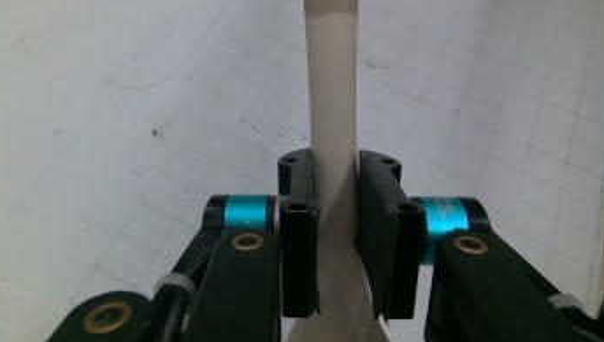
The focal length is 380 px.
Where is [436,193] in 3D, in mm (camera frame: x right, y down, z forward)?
(77, 13, 221)

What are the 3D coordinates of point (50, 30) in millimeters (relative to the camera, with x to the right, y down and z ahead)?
(-170, -95, 252)

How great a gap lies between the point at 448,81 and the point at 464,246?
21.0cm

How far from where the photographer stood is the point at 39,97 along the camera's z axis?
231 mm

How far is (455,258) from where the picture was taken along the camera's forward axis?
65mm

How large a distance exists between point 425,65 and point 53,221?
0.245m

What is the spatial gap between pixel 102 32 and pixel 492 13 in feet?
0.921

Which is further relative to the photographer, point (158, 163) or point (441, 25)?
point (441, 25)

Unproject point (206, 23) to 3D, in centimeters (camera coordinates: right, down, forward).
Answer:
(-6.7, -10.3, 26.3)

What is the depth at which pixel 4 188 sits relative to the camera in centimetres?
20.7

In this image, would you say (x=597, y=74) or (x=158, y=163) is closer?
(x=158, y=163)

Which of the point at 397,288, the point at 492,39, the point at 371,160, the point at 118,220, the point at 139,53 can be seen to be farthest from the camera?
the point at 492,39

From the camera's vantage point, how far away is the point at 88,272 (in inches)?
7.54

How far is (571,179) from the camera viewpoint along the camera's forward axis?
230mm

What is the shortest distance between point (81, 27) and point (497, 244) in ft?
0.937

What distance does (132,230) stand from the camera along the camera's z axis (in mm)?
202

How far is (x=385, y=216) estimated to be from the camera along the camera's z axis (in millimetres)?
79

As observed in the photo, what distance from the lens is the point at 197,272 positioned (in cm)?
6.9

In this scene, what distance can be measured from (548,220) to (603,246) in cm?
3.1

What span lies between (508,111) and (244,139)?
0.171m

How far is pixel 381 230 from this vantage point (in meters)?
0.081

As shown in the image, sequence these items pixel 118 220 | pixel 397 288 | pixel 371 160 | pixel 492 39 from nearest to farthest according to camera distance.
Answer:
pixel 397 288
pixel 371 160
pixel 118 220
pixel 492 39
